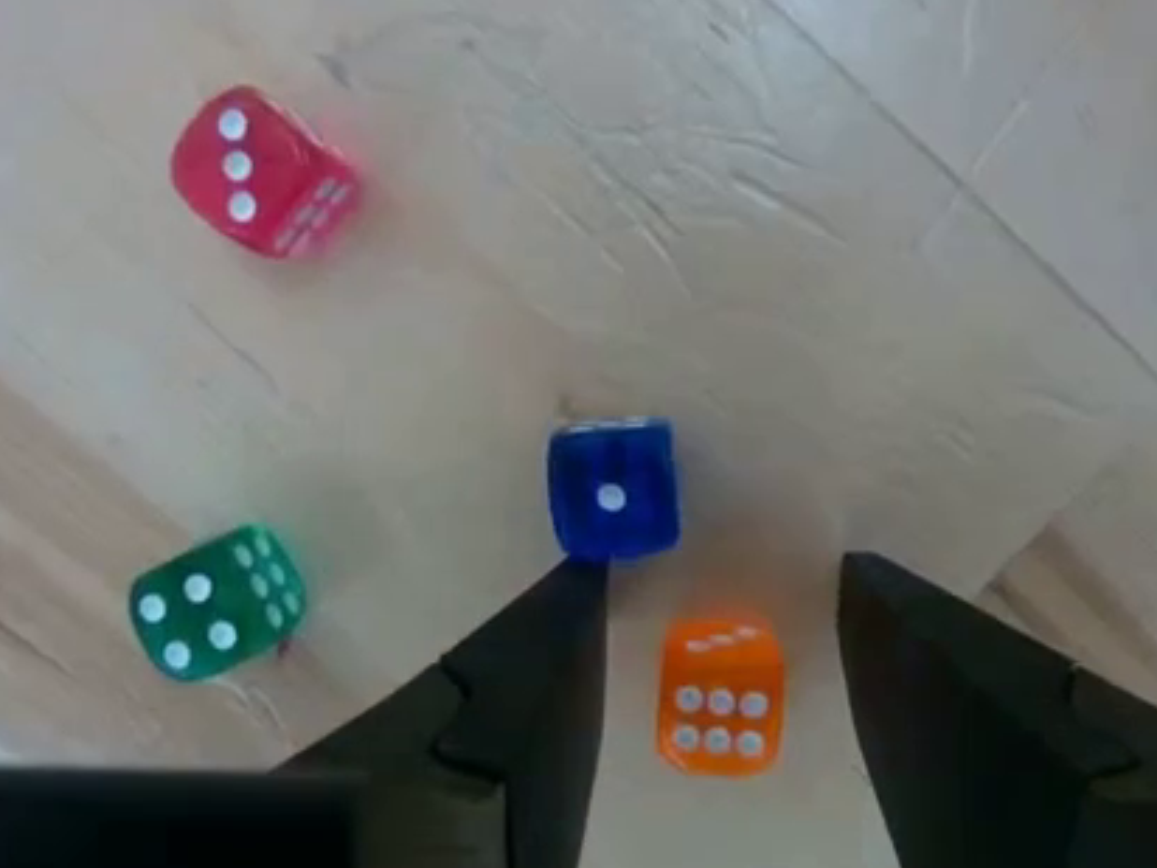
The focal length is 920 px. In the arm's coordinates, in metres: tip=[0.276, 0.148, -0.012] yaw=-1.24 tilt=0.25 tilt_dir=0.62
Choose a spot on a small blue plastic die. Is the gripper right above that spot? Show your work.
Small blue plastic die: at (616, 501)
Spot straight below the gripper: (726, 579)
Gap right in the picture ~ -0.013 m
Gap up in the picture ~ 0.012 m
Picture right, in the arm's axes = (cos(yaw), sin(yaw)) = (cos(-1.24), sin(-1.24)) = (0.325, -0.946)
Picture up, in the arm's axes = (-sin(yaw), cos(yaw)) = (0.946, 0.325)
Move = gap right * picture right + gap up * picture up = -0.013 * (0.325, -0.946) + 0.012 * (0.946, 0.325) = (0.007, 0.016) m
New position = tip + move = (0.276, 0.148) + (0.007, 0.016) = (0.283, 0.164) m
Length of the move = sqrt(0.007**2 + 0.016**2) = 0.017 m
Lined up (within 0.02 m)? 0.017 < 0.02, so yes
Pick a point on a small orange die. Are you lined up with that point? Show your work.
Small orange die: at (723, 709)
Spot straight below the gripper: (726, 579)
Gap right in the picture ~ 0.000 m
Gap up in the picture ~ -0.010 m
Picture right, in the arm's axes = (cos(yaw), sin(yaw)) = (cos(-1.24), sin(-1.24)) = (0.325, -0.946)
Picture up, in the arm's axes = (-sin(yaw), cos(yaw)) = (0.946, 0.325)
Move = gap right * picture right + gap up * picture up = 0.000 * (0.325, -0.946) + (-0.010) * (0.946, 0.325) = (-0.009, -0.003) m
New position = tip + move = (0.276, 0.148) + (-0.009, -0.003) = (0.267, 0.145) m
Length of the move = sqrt((-0.009)**2 + (-0.003)**2) = 0.009 m
Lined up (within 0.02 m)? 0.009 < 0.02, so yes
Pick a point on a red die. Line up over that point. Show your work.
Red die: at (265, 183)
Spot straight below the gripper: (726, 579)
Gap right in the picture ~ -0.049 m
Gap up in the picture ~ 0.045 m
Picture right, in the arm's axes = (cos(yaw), sin(yaw)) = (cos(-1.24), sin(-1.24)) = (0.325, -0.946)
Picture up, in the arm's axes = (-sin(yaw), cos(yaw)) = (0.946, 0.325)
Move = gap right * picture right + gap up * picture up = -0.049 * (0.325, -0.946) + 0.045 * (0.946, 0.325) = (0.027, 0.061) m
New position = tip + move = (0.276, 0.148) + (0.027, 0.061) = (0.303, 0.209) m
Length of the move = sqrt(0.027**2 + 0.061**2) = 0.067 m
Lined up before the move (within 0.02 m)? 0.067 >= 0.02, so no
